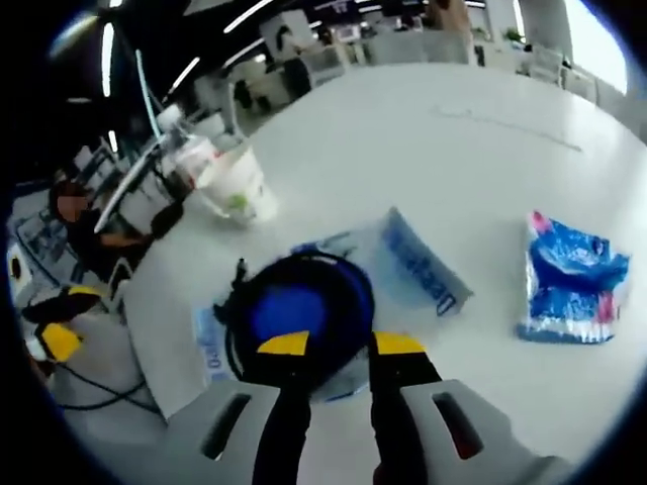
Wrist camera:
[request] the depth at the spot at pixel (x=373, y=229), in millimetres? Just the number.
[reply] 177
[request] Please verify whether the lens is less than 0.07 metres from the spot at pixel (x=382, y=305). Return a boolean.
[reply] False
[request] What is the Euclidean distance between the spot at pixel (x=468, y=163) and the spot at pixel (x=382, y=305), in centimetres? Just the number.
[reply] 18.6
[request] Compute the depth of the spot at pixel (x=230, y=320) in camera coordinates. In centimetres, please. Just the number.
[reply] 14.9
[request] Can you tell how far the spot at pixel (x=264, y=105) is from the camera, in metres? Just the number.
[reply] 3.401
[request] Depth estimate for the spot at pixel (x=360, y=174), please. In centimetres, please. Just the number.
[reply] 23.8
